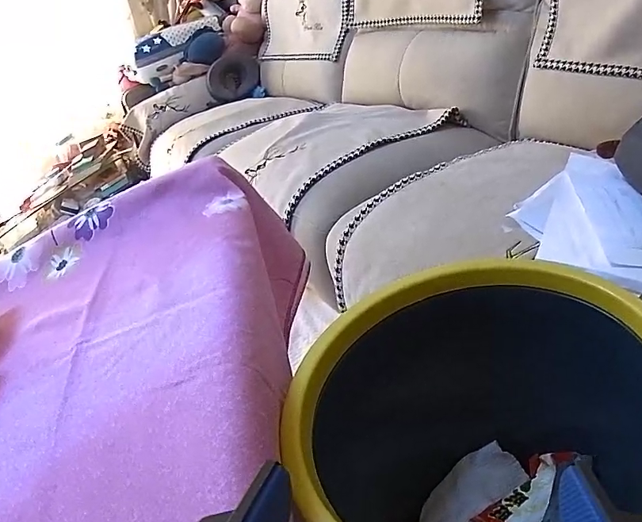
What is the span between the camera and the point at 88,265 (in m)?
0.412

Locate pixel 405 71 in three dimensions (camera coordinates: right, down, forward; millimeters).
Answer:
(221, -562, 1346)

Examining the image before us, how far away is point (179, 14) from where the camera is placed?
8.096 feet

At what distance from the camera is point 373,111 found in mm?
1335

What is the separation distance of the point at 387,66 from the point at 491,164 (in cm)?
68.7

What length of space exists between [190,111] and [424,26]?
1.167m

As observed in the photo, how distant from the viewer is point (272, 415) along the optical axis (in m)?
0.242

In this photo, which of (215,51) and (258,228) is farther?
(215,51)

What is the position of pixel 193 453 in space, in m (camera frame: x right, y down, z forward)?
(-0.060, 0.083, 0.203)

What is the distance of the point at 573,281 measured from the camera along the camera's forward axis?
0.285m

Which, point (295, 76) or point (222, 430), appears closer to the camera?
point (222, 430)

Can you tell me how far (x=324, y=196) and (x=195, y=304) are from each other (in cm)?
69.9

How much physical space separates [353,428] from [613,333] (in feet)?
0.603

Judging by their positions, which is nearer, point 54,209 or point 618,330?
point 618,330

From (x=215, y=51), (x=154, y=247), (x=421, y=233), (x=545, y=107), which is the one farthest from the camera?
(x=215, y=51)

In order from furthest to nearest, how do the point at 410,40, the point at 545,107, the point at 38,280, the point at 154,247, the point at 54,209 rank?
the point at 54,209 → the point at 410,40 → the point at 545,107 → the point at 38,280 → the point at 154,247

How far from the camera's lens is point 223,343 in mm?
263

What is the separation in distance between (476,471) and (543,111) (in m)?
0.901

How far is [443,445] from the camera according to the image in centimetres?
39.3

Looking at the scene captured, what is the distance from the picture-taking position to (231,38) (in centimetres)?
214.1

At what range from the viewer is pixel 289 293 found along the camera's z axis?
43.7 cm

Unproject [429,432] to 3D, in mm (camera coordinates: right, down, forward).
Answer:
(89, 143, 381)

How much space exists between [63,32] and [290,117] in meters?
1.922
